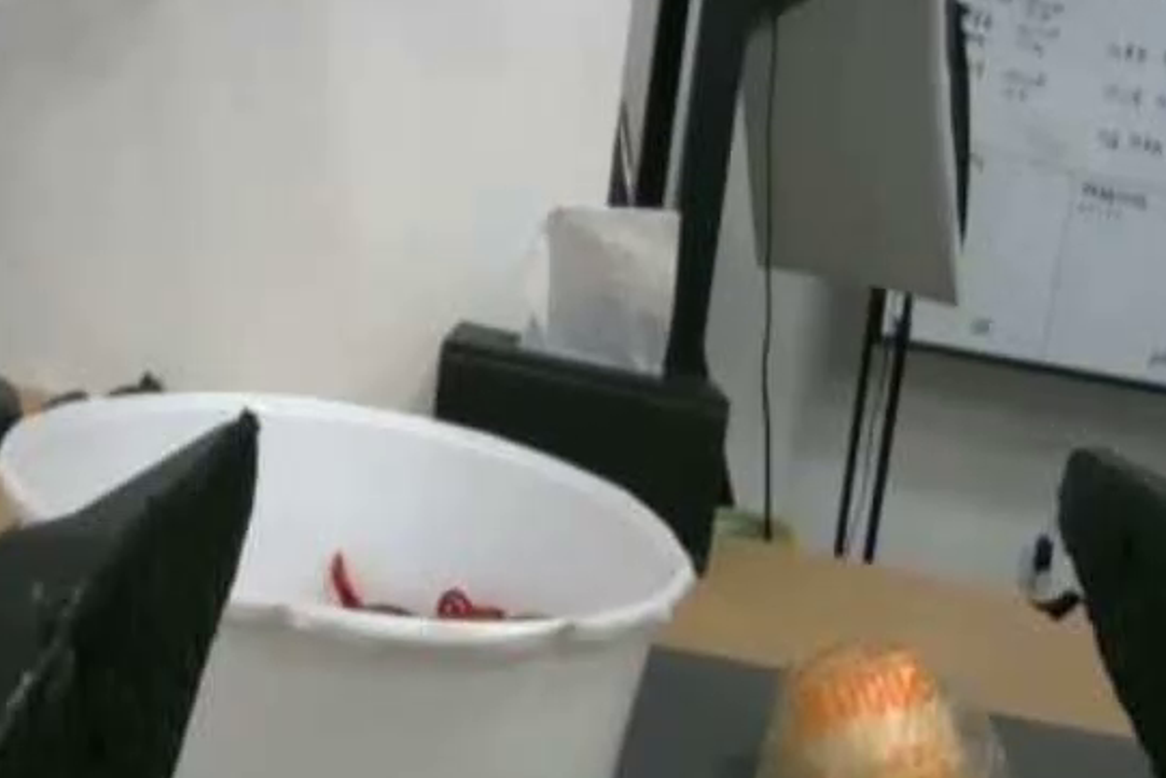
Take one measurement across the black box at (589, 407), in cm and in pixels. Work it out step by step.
True span ≈ 20.3 cm
Endpoints: (456, 330), (722, 485)
Apparent span = √((722 - 456)² + (485 - 330)²) = 308 px
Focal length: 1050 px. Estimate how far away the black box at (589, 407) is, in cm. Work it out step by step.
Depth = focal length × true span / apparent span = 1050 × 20.3 / 308 = 69.2 cm
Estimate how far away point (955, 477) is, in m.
3.047
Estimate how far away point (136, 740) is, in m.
0.101
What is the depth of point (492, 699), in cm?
28.7
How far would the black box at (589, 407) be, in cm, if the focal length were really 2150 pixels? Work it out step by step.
Depth = focal length × true span / apparent span = 2150 × 20.3 / 308 = 141.7 cm
